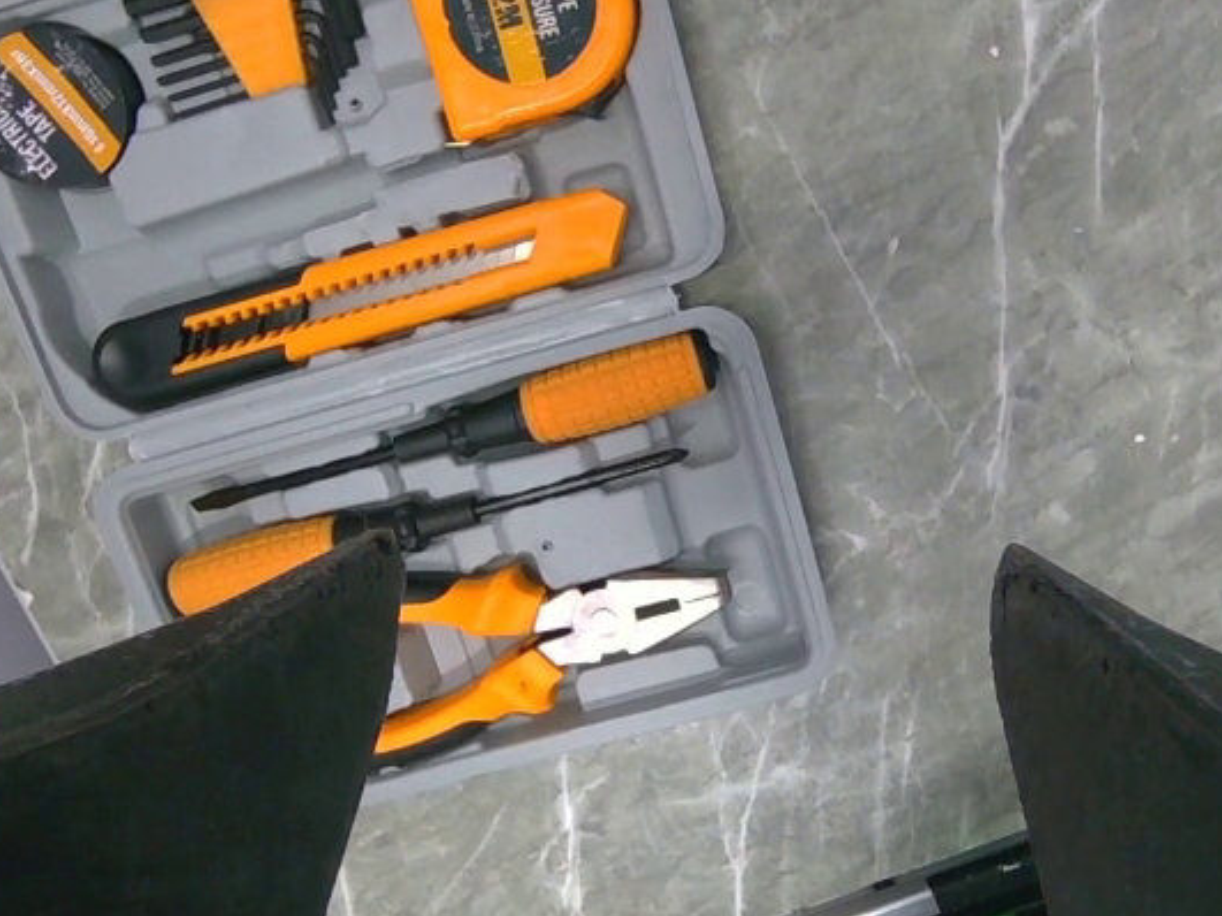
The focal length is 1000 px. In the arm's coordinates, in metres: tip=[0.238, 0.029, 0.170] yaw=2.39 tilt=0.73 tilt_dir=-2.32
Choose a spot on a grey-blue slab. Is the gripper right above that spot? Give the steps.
Grey-blue slab: at (1156, 196)
Going straight down, the gripper lands at: (719, 420)
Offset right in the image ≈ 0.130 m
Offset up in the image ≈ 0.068 m
Image right, in the arm's axes = (cos(yaw), sin(yaw)) = (cos(2.39), sin(2.39)) = (-0.731, 0.683)
Image up, in the arm's axes = (-sin(yaw), cos(yaw)) = (-0.683, -0.731)
Move = offset right · image right + offset up · image up = 0.130 · (-0.731, 0.683) + 0.068 · (-0.683, -0.731) = (-0.141, 0.039) m
Goal = tip + move = (0.238, 0.029) + (-0.141, 0.039) = (0.097, 0.068) m
Length of the move = √((-0.141)² + 0.039²) = 0.146 m
Lined up (within 0.02 m)? 0.146 ≥ 0.02, so no
